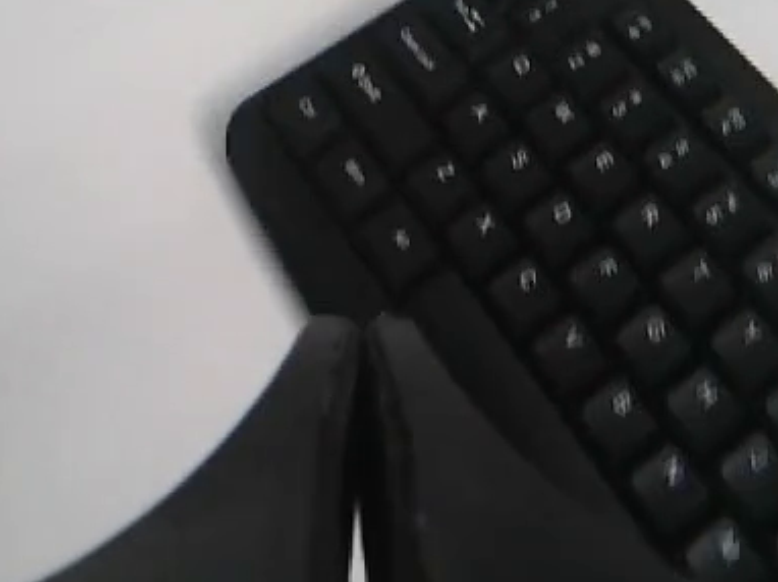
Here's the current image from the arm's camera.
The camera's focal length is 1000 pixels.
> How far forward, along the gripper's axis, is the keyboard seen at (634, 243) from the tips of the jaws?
14.3cm.
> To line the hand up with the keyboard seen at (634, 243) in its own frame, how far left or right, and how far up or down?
7.7cm right, then 4.1cm down.
